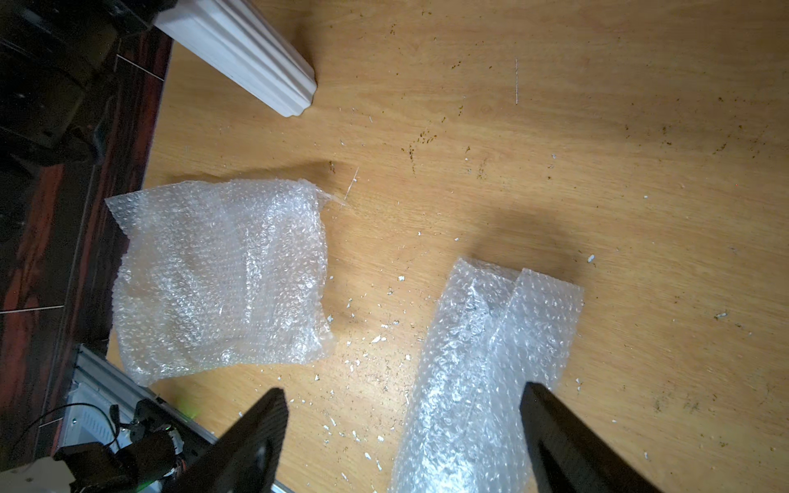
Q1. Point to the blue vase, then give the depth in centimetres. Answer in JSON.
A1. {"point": null, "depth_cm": null}

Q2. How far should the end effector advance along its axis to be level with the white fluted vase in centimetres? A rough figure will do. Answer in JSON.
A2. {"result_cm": 29}

